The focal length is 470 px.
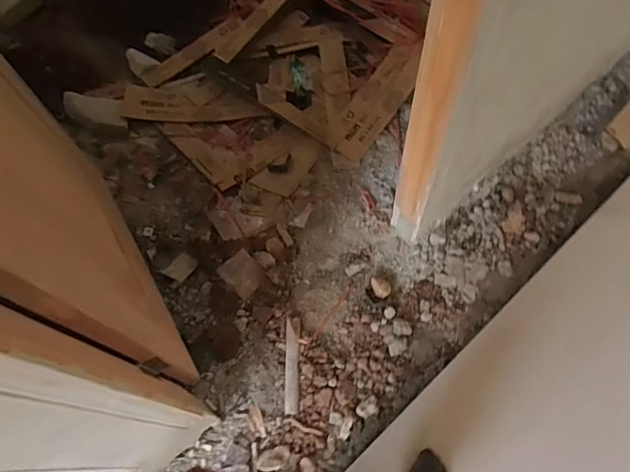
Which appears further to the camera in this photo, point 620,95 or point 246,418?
point 620,95

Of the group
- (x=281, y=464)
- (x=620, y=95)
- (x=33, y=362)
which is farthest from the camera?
(x=620, y=95)

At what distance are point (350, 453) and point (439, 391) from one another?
301 mm

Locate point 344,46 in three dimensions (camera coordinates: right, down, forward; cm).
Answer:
(11.8, -71.6, 179.6)

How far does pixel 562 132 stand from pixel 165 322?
1424 mm

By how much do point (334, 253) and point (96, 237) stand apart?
26.40 inches

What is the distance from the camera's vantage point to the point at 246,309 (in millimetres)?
1442

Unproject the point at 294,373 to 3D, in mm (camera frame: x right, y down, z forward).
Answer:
(-56, 396, 1346)

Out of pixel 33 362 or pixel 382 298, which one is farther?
pixel 382 298

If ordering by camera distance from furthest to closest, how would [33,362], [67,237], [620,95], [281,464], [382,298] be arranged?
[620,95] → [382,298] → [281,464] → [67,237] → [33,362]

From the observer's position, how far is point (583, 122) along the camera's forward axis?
159.4cm

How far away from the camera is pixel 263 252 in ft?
4.964

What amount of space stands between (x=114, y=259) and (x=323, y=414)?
2.184ft

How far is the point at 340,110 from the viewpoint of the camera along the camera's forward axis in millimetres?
1702

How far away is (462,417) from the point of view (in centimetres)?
130.6

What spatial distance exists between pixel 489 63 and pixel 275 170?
937 mm

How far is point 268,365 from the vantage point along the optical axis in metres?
1.376

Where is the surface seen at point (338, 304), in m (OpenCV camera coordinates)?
(0.075, 0.210, 1.426)

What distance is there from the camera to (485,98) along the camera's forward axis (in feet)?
3.176

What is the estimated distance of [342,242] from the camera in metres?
1.512

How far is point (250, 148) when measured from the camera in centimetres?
167.6

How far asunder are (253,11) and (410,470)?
1.671m
